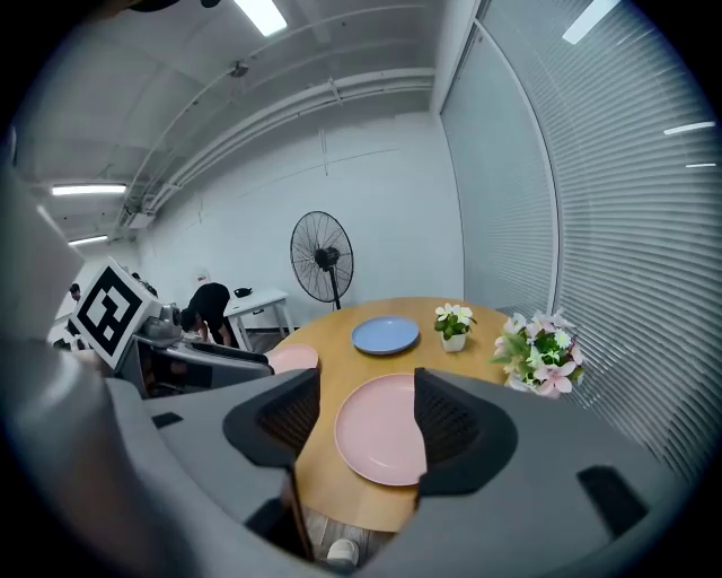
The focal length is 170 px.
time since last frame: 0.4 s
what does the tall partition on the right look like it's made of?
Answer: it looks like it's made of glass, with striped blinds or slats across part of it.
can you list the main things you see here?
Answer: there's a round table with pink and blue plates and two pots or bunches of flowers, plus a black fan, a white table and some people in the background.
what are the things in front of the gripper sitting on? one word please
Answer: table
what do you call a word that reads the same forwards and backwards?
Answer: it's called a palindrome.
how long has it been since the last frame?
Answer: it's been 0.4 s since the last frame.
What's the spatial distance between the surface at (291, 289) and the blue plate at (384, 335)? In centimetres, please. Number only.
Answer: 195
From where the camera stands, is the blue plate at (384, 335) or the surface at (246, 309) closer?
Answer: blue plate at (384, 335)
